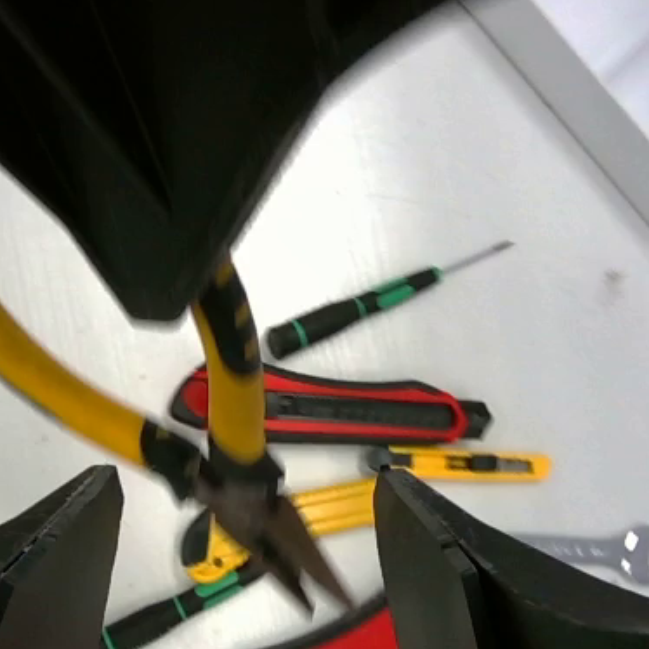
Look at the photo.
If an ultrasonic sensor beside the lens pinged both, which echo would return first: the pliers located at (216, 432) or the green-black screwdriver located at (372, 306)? the pliers
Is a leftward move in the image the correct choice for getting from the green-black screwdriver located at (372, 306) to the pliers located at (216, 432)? yes
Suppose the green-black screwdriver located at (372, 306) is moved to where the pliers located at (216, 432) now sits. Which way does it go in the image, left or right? left
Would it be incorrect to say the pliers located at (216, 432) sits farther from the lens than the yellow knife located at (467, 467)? yes
